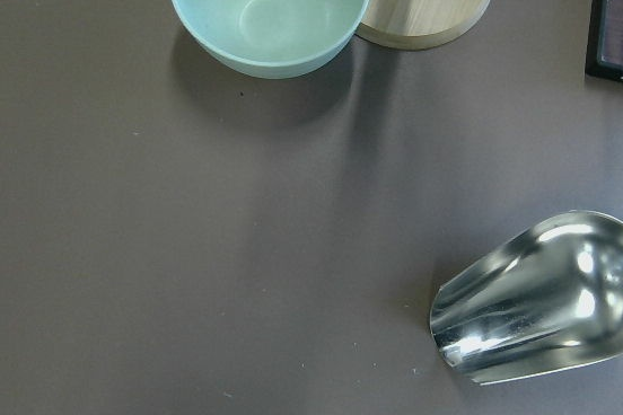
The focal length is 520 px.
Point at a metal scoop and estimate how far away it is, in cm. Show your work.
Pixel: (566, 296)
Edges: (564, 214), (595, 362)
Apparent size = sqrt((595 - 564)^2 + (362 - 214)^2) = 151 px
Real size ≈ 9.8 cm
Depth = focal length * real size / apparent size = 520 * 9.8 / 151 = 33.7 cm
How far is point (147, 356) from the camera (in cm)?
34.0
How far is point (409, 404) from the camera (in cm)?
34.9
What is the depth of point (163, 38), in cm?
39.4
